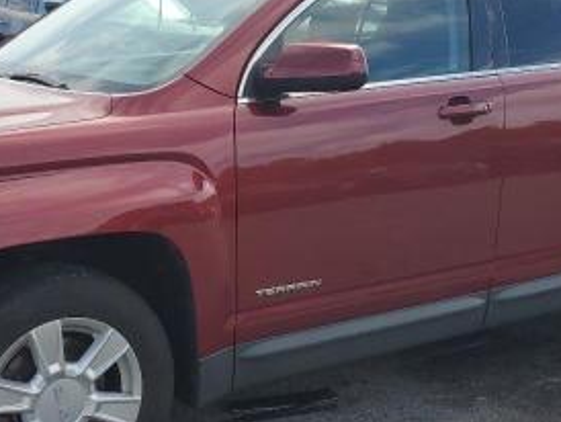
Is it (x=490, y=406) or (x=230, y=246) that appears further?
(x=490, y=406)

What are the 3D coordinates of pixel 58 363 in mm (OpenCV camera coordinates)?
(-647, 445, 3089)

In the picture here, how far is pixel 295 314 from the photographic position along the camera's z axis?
3582mm

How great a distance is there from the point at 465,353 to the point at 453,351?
2.3 inches

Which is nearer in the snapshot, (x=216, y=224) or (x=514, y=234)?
(x=216, y=224)

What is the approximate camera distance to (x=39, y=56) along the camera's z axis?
13.1 feet

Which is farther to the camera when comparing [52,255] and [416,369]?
[416,369]

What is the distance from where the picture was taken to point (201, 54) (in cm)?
344

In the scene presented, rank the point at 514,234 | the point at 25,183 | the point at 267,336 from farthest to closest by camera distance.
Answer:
1. the point at 514,234
2. the point at 267,336
3. the point at 25,183

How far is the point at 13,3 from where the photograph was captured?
49.6 ft

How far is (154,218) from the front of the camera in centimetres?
315

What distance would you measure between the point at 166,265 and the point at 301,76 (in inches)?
28.0

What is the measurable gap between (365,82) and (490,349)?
1.91m

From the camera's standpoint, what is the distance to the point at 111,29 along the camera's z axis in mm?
3968

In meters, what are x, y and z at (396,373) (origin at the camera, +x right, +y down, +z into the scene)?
(0.49, 0.69, 4.62)

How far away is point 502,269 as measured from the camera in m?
4.18

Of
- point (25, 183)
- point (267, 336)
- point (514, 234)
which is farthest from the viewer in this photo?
point (514, 234)

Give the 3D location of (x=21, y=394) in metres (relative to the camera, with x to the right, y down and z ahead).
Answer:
(-0.75, 0.53, 3.05)

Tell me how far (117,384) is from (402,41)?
1.59m

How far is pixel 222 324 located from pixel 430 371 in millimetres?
1545

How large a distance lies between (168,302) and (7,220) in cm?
70

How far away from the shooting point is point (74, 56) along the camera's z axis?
387cm

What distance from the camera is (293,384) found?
445 centimetres
